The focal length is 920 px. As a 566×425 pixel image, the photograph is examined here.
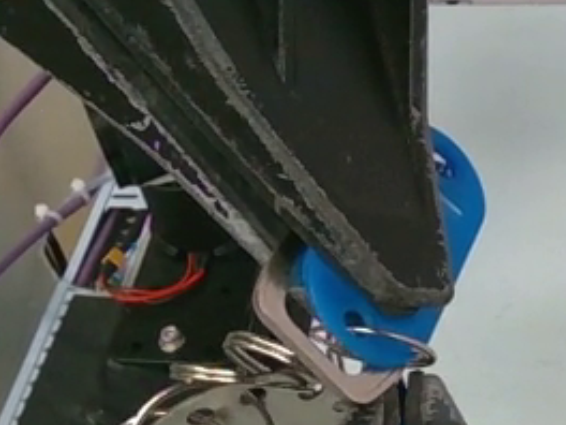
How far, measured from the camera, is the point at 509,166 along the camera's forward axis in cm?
56.5

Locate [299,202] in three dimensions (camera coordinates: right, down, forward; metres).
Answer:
(0.003, -0.001, 0.124)

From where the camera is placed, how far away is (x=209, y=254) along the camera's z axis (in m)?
0.534

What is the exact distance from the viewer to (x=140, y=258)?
0.556 meters

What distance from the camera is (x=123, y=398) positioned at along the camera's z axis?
1.593 feet

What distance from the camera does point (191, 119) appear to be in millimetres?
126

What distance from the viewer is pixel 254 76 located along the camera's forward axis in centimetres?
12.3

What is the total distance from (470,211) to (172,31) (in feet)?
0.180

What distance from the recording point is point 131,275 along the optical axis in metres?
0.546

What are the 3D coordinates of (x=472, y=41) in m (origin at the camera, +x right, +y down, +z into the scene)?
(0.137, -0.122, 0.660)

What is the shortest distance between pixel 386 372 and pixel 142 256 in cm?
43.8

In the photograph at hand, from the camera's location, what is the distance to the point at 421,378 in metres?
0.132

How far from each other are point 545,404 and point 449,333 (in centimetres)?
6.7

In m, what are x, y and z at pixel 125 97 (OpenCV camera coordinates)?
(-0.021, -0.015, 0.130)

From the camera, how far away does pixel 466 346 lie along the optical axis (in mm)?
478
